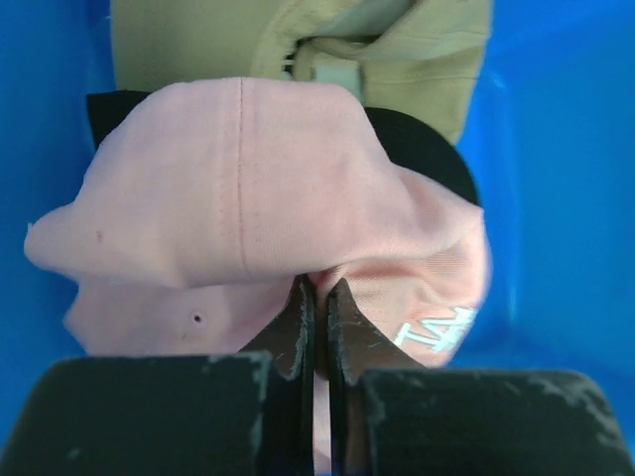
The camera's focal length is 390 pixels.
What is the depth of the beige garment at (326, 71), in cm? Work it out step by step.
Actual size: about 21.7 cm
Endpoints: (116, 71), (477, 71)
Size in pixels = 477 - 116 = 361 px
Distance = focal length * actual size / size in pixels = 390 * 21.7 / 361 = 23.4 cm
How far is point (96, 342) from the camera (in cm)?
13.5
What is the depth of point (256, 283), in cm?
12.7
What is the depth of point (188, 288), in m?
0.12
